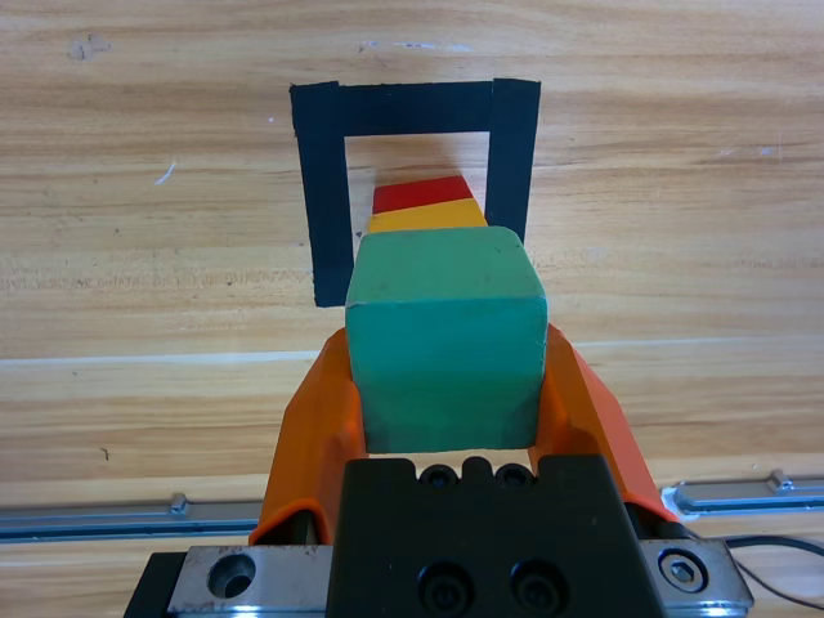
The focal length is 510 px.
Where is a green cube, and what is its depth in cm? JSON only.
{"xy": [447, 337], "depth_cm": 10.8}
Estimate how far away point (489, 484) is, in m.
0.08
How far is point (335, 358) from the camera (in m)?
0.12
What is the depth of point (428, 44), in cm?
19.8
